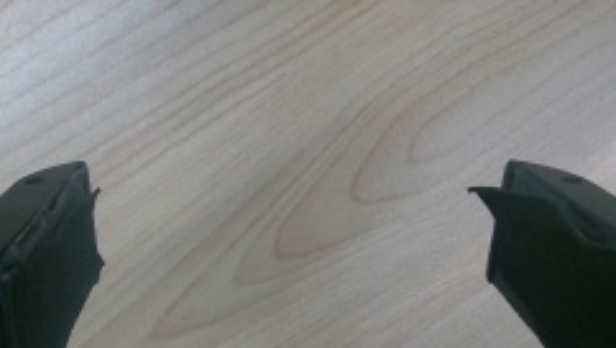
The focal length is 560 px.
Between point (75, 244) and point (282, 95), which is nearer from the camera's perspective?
point (75, 244)

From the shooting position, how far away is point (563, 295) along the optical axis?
9.0cm

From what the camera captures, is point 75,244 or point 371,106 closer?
point 75,244

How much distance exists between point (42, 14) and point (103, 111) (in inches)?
1.47

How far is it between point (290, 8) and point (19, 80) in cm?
9.1

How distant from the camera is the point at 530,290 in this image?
0.327ft

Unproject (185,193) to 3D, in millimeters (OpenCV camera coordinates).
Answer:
(-40, 6, 176)

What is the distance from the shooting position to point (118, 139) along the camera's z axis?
0.574ft

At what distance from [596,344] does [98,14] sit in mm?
163

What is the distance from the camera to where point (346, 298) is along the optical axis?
0.180m

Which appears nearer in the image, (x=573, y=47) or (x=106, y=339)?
(x=106, y=339)

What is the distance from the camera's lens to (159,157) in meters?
0.176

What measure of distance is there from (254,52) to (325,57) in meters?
0.023

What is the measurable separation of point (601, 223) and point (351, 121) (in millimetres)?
106

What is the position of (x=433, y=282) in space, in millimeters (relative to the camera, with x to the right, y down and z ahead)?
(40, 36, 183)

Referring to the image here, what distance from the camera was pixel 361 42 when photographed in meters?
0.185

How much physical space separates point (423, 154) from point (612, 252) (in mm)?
108

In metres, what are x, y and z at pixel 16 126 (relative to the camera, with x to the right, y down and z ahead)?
(-0.094, -0.015, 0.172)

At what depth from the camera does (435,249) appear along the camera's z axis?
0.604 feet

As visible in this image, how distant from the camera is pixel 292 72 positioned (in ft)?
0.597

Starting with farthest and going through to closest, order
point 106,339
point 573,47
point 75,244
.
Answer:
1. point 573,47
2. point 106,339
3. point 75,244

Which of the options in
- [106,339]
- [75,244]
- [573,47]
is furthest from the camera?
[573,47]

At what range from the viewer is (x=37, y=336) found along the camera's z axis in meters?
0.076
